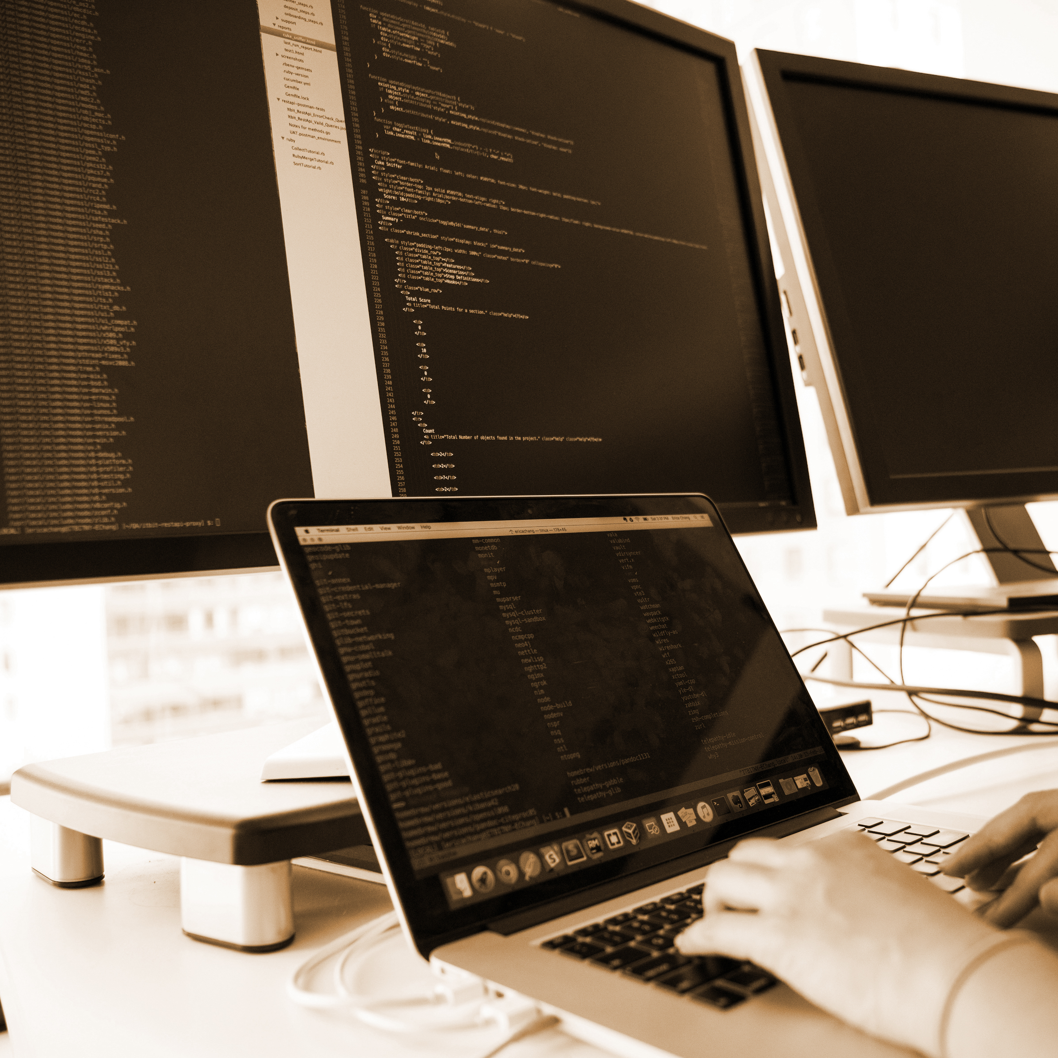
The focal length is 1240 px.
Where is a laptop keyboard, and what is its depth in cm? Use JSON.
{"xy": [681, 909], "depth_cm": 61.4}
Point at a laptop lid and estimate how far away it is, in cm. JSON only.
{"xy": [550, 692], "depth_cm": 67.2}
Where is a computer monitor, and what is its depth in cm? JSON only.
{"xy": [1034, 301], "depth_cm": 116.7}
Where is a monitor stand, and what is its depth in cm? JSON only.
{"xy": [1040, 573], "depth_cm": 124.5}
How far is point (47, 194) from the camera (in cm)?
70.8
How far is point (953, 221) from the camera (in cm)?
114.6
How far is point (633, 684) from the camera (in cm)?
70.0
